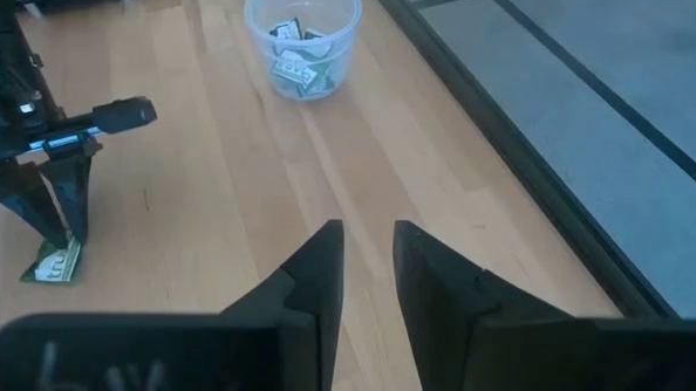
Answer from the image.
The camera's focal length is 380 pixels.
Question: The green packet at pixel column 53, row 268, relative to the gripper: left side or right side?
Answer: Left

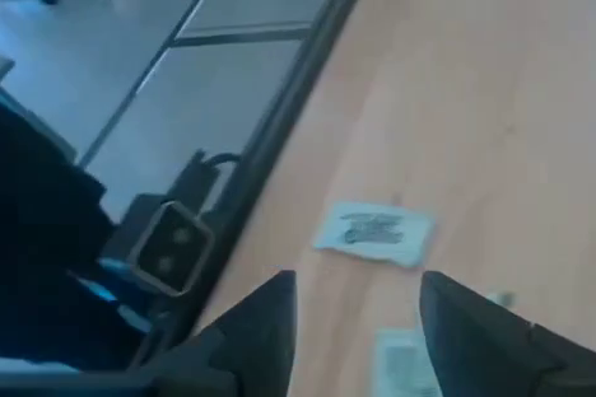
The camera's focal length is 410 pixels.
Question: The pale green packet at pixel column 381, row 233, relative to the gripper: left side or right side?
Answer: Right

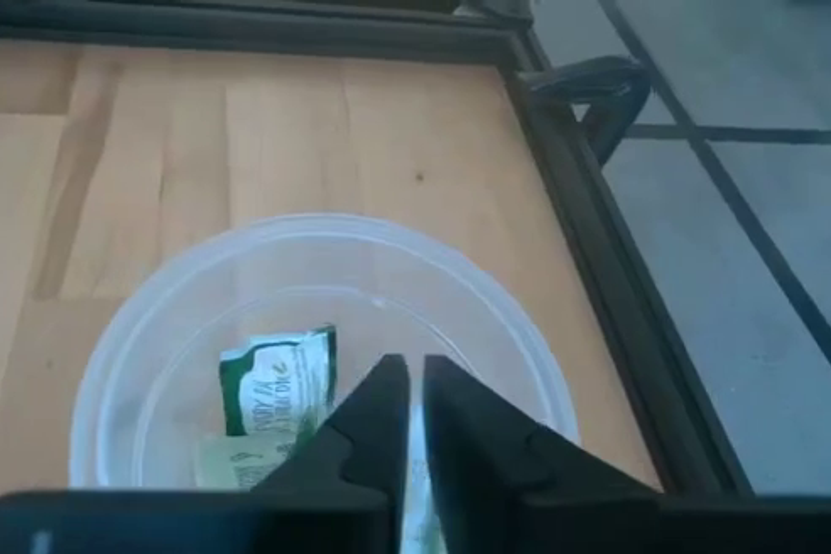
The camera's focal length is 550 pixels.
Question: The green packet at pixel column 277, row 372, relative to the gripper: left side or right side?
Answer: Left

